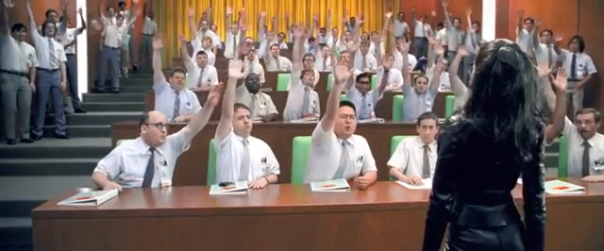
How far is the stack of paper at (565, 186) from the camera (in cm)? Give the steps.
Endpoints: (544, 187), (584, 187)
Real size ~ 20.5 cm
Size in pixels = 584 - 544 = 40 px
Focal length ~ 630 px
Distance from the camera = focal length * real size / size in pixels = 630 * 20.5 / 40 = 322.9 cm
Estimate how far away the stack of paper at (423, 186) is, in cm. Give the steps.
Endpoints: (395, 182), (432, 179)
Real size ~ 20.1 cm
Size in pixels = sqrt((432 - 395)**2 + (182 - 179)**2) = 37 px
Distance from the camera = focal length * real size / size in pixels = 630 * 20.1 / 37 = 342.2 cm
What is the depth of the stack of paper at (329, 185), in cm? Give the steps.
Endpoints: (310, 186), (349, 184)
Real size ~ 20.6 cm
Size in pixels = sqrt((349 - 310)**2 + (186 - 184)**2) = 39 px
Distance from the camera = focal length * real size / size in pixels = 630 * 20.6 / 39 = 332.8 cm
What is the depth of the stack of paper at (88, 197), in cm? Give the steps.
Endpoints: (57, 204), (118, 190)
Real size ~ 28.9 cm
Size in pixels = sqrt((118 - 57)**2 + (204 - 190)**2) = 63 px
Distance from the camera = focal length * real size / size in pixels = 630 * 28.9 / 63 = 289.0 cm
